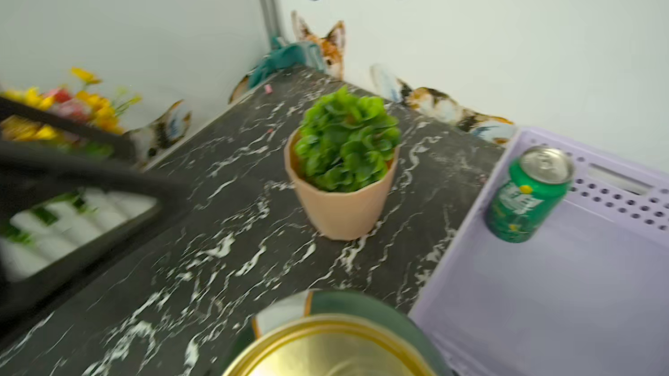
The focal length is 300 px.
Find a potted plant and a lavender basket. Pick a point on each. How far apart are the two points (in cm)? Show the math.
Potted plant: pixel (345, 140), depth ≈ 35.1 cm
Lavender basket: pixel (602, 329), depth ≈ 34.4 cm
Difference across the image ≈ 35.8 cm
Depth difference = 35.1 − 34.4 = 0.7 cm
Distance = √(difference across the image² + depth difference²) = √(35.8² + 0.7²) = 35.8 cm
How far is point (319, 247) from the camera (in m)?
0.44
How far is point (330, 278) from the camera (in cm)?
41.3
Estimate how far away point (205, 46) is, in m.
0.64
